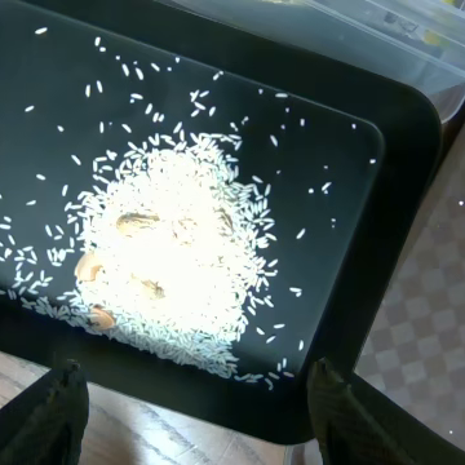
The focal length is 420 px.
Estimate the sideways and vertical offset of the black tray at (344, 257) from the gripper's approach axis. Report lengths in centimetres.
Go 8.6 centimetres to the right and 4.5 centimetres down.
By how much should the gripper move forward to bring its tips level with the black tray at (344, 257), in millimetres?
138 millimetres ahead.
